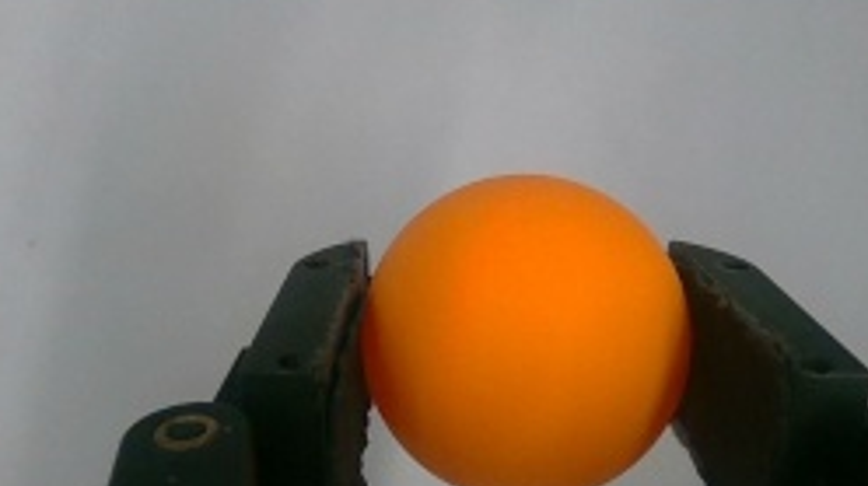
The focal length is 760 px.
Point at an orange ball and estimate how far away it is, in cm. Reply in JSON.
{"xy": [526, 312], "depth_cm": 7.4}
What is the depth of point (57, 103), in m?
0.236
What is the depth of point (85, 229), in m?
0.230
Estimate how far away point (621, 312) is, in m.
0.076
